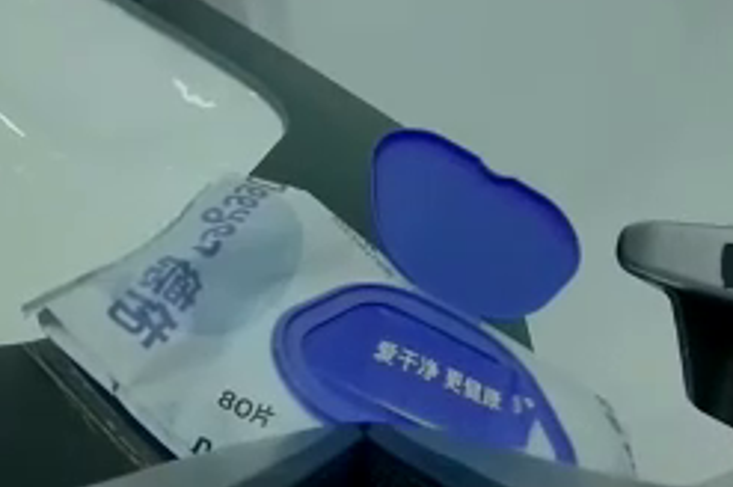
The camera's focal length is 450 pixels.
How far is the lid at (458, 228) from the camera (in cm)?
21.3
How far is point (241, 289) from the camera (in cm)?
13.3
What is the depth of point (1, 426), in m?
0.087
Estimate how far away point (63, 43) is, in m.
0.320
